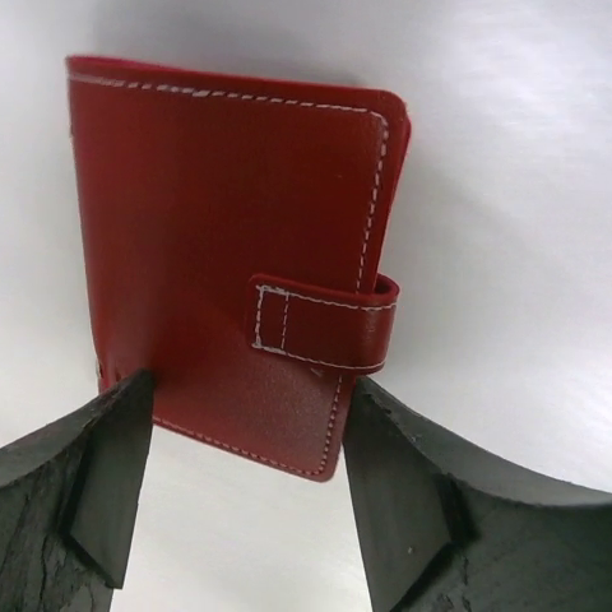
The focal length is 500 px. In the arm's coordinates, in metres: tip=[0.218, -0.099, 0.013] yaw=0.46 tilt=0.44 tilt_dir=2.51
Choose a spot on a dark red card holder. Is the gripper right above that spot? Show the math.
Dark red card holder: pixel (221, 231)
Going straight down, the gripper lands at: (246, 378)
Error right in the picture ≈ -0.004 m
Error up in the picture ≈ 0.049 m
Picture right, in the arm's axes = (cos(yaw), sin(yaw)) = (cos(0.46), sin(0.46)) = (0.896, 0.444)
Picture up, in the arm's axes = (-sin(yaw), cos(yaw)) = (-0.444, 0.896)
Move = error right × picture right + error up × picture up = -0.004 × (0.896, 0.444) + 0.049 × (-0.444, 0.896) = (-0.025, 0.042) m
Target = tip + move = (0.218, -0.099) + (-0.025, 0.042) = (0.193, -0.057) m
Distance to move = √((-0.025)² + 0.042²) = 0.049 m
Lined up (within 0.02 m)? 0.049 ≥ 0.02, so no
